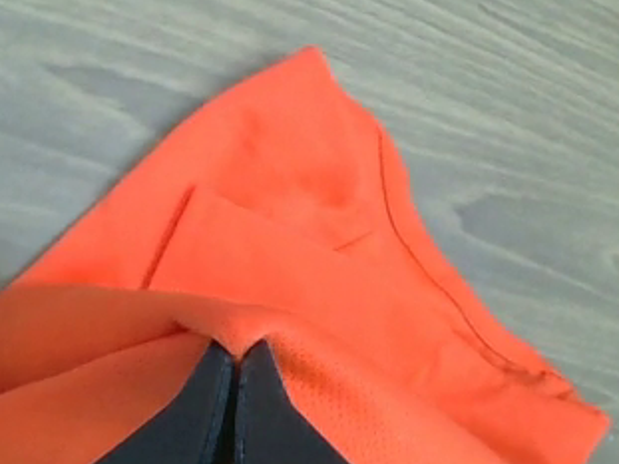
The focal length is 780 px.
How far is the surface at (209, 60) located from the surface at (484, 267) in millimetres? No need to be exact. The straight-line distance between the surface at (209, 60) and the surface at (484, 267) is 161 mm.
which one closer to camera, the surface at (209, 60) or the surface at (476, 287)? Looking at the surface at (209, 60) and the surface at (476, 287), the camera sits closer to the surface at (209, 60).
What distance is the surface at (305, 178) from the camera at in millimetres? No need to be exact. The depth of the surface at (305, 178) is 313 mm.
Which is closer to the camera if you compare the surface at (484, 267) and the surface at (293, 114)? Between the surface at (484, 267) and the surface at (293, 114), the lens is nearest to the surface at (293, 114).
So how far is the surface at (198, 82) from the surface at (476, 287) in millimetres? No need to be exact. The segment joining the surface at (198, 82) and the surface at (476, 287) has a length of 161 mm.
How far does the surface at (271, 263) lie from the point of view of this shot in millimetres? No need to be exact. The surface at (271, 263) lies at roughly 306 mm from the camera.
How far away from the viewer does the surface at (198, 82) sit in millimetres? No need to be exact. From the look of it, the surface at (198, 82) is 301 mm from the camera.
